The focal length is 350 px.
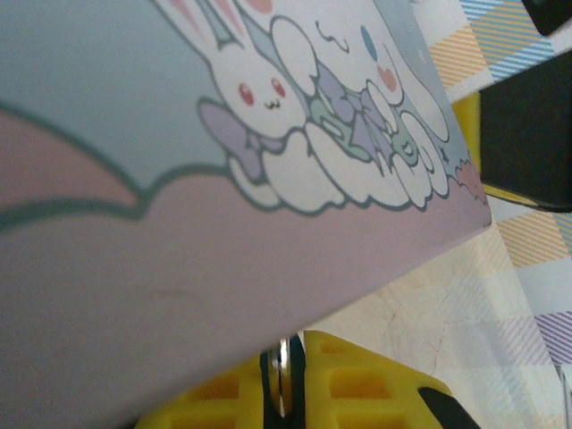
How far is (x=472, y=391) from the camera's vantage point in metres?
0.258

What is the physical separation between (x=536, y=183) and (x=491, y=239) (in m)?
0.419

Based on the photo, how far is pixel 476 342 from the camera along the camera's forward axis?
30.2 cm

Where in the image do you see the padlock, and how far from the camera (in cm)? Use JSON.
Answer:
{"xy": [271, 382], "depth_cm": 6.6}

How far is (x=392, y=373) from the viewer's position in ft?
0.217

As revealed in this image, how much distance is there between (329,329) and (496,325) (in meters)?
0.307

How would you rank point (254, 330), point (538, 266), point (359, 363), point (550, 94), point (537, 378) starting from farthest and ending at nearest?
point (538, 266), point (537, 378), point (550, 94), point (359, 363), point (254, 330)

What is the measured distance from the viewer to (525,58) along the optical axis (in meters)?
0.585

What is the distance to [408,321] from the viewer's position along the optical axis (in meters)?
0.216

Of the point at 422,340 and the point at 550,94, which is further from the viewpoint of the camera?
the point at 422,340

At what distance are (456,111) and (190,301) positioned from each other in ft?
0.445

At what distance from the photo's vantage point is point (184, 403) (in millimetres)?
58

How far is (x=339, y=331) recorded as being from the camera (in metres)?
0.159

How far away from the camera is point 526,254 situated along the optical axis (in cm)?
61.5

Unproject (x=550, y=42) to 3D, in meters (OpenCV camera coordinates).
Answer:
(0.437, -0.282, 0.565)

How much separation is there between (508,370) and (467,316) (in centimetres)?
9.9

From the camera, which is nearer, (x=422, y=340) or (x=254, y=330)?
(x=254, y=330)

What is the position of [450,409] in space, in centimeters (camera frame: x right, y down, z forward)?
(2.7, 3.1, 5.5)
